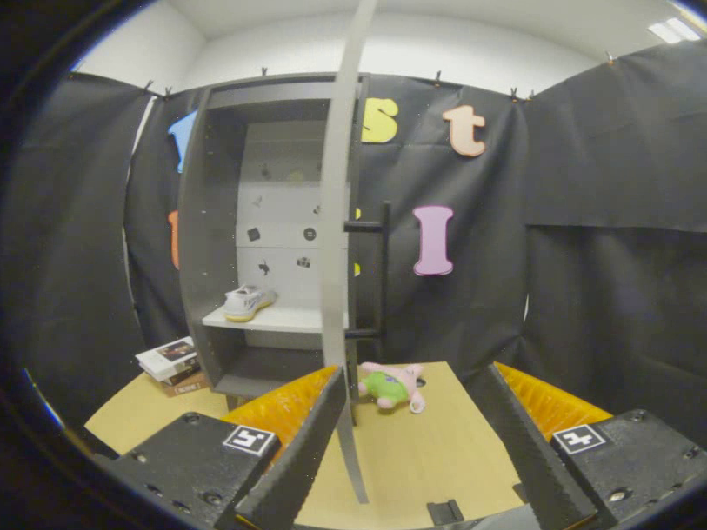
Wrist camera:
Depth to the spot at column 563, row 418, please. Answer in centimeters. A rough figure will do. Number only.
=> 6
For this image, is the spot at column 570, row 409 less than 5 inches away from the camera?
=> yes
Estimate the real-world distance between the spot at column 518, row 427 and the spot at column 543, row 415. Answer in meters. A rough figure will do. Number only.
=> 0.01
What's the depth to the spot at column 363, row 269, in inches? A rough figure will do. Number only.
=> 27
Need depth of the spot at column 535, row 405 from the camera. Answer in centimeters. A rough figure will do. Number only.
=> 8
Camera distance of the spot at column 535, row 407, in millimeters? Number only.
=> 80
